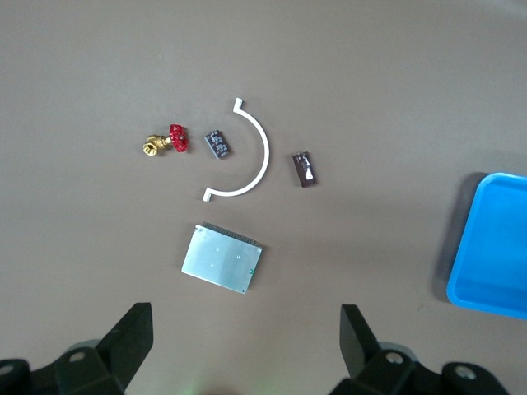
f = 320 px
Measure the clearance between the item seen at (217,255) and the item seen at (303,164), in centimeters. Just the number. 13.4
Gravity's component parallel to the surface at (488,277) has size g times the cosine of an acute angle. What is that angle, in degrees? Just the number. 89
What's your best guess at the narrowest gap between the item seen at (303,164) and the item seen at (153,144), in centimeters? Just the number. 22.3
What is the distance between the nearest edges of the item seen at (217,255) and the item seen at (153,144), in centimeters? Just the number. 14.8
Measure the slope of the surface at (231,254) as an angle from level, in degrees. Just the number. 1
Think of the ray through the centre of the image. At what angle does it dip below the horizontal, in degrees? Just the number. 81
